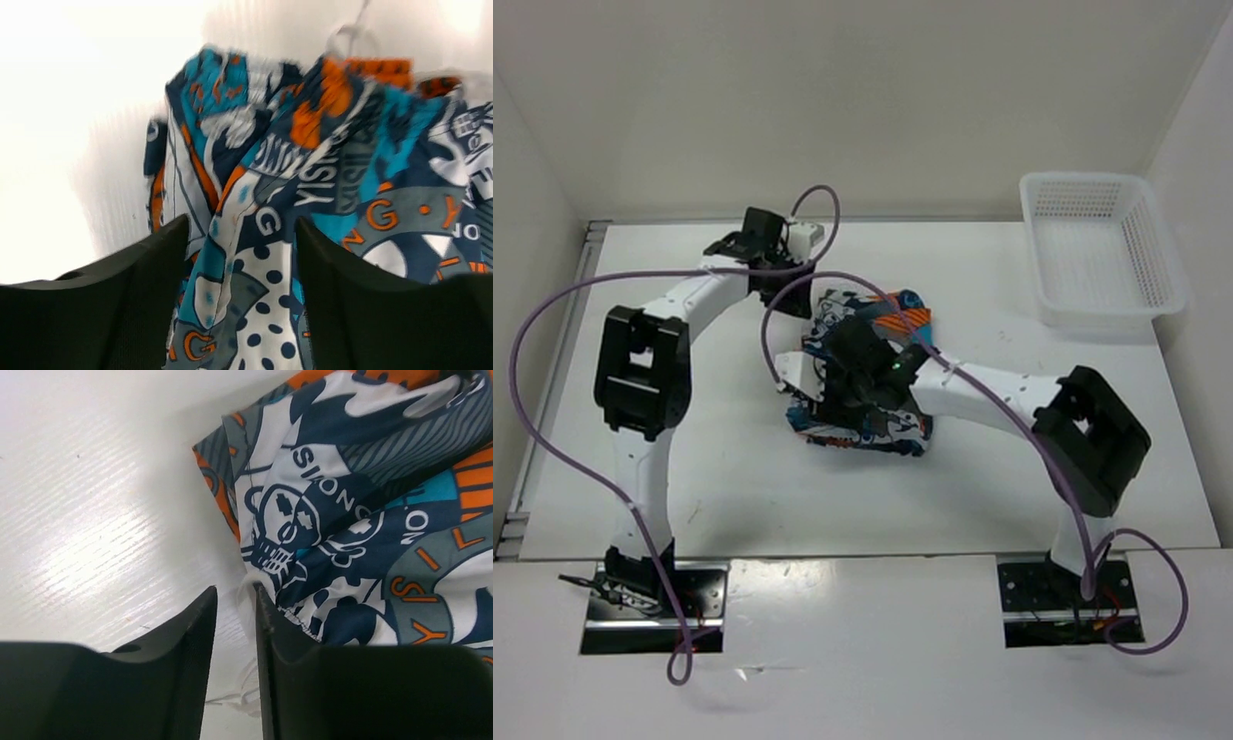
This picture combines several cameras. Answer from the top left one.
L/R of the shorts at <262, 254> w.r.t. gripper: Right.
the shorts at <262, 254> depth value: 0.180 m.
